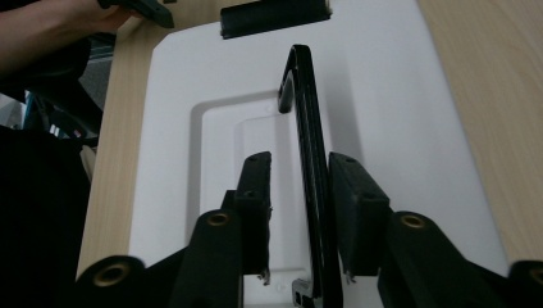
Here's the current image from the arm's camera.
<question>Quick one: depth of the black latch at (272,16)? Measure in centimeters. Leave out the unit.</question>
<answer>18</answer>
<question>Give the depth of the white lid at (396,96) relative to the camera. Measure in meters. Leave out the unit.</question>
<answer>0.14</answer>
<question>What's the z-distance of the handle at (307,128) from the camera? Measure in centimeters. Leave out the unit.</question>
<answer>9</answer>
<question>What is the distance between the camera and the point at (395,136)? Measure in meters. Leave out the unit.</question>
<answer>0.14</answer>
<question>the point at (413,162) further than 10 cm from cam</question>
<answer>Yes.</answer>
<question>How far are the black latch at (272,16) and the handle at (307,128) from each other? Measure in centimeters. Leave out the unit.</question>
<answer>11</answer>
